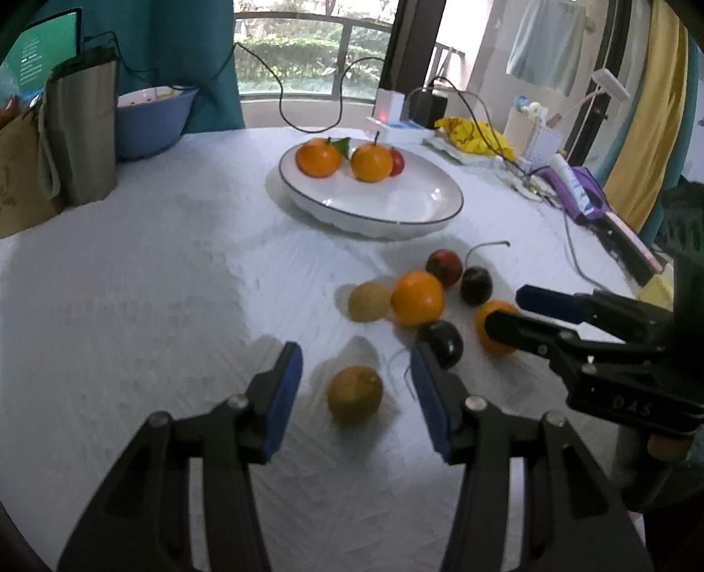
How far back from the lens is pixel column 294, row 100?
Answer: 1487 millimetres
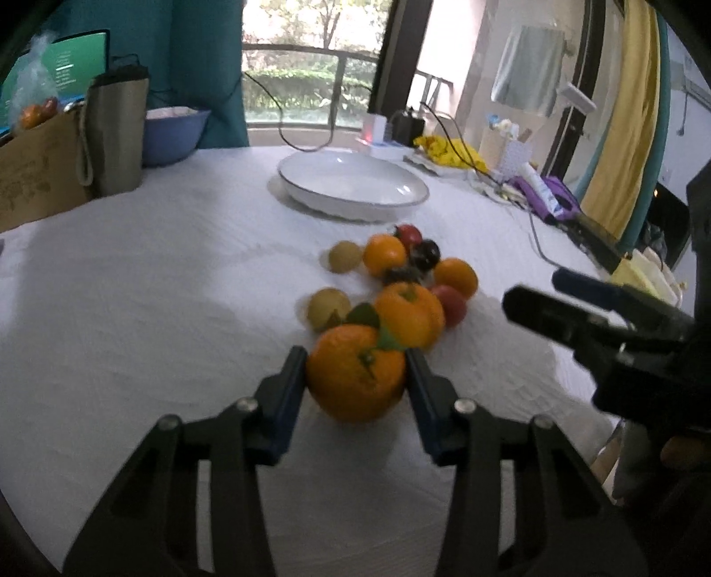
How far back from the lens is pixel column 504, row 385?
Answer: 150 millimetres
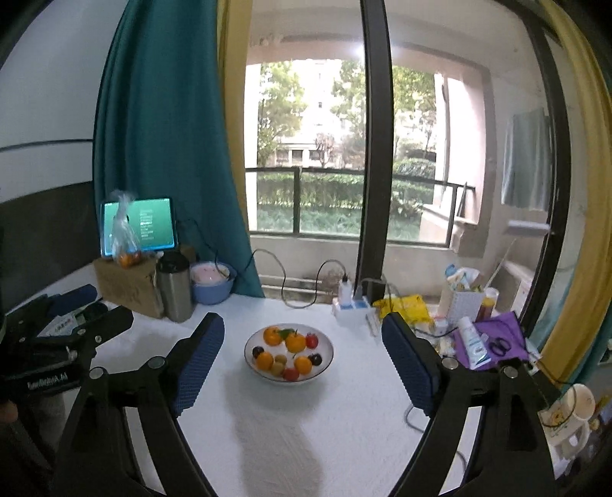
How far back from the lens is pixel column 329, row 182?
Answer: 2010 millimetres
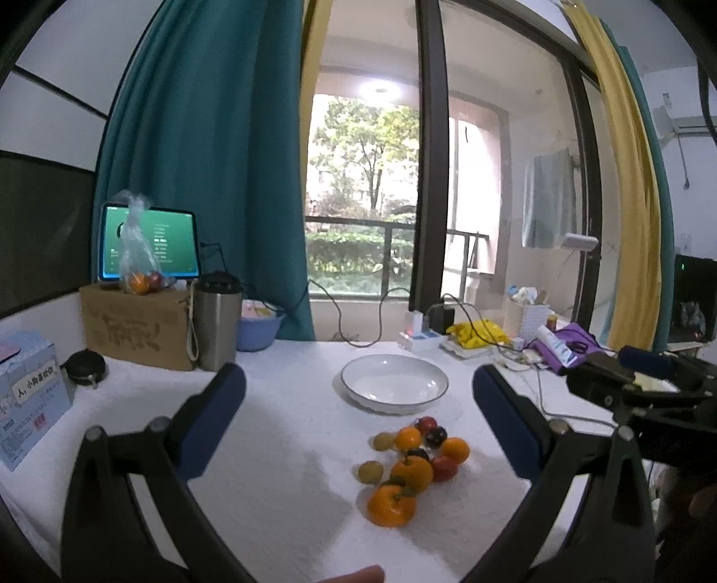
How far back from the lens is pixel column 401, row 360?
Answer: 502 millimetres
